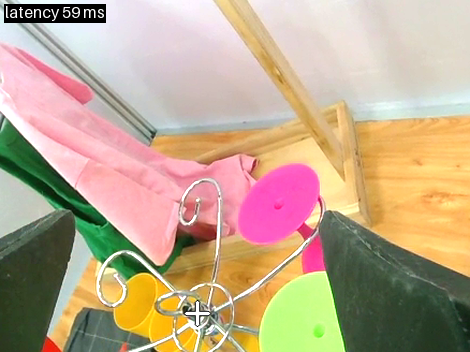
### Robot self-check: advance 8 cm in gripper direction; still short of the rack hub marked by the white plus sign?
No

